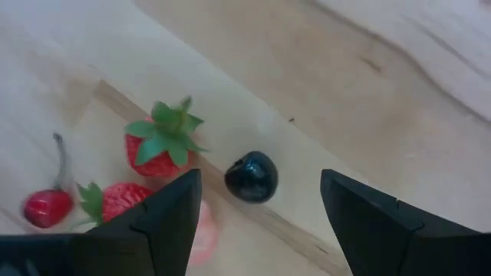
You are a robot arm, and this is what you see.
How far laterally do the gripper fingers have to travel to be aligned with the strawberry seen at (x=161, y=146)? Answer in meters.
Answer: 0.048 to the left
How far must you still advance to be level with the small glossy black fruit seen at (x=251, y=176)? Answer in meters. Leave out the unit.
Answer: 0.008
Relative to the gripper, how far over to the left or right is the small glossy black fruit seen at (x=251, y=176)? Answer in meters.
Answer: 0.008 to the left
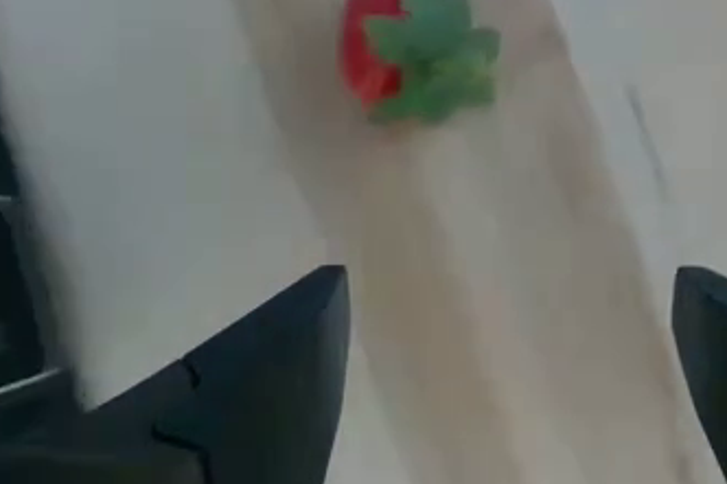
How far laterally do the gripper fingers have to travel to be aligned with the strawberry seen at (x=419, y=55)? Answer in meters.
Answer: 0.020 to the left
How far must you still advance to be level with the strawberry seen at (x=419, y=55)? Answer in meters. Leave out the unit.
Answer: 0.057
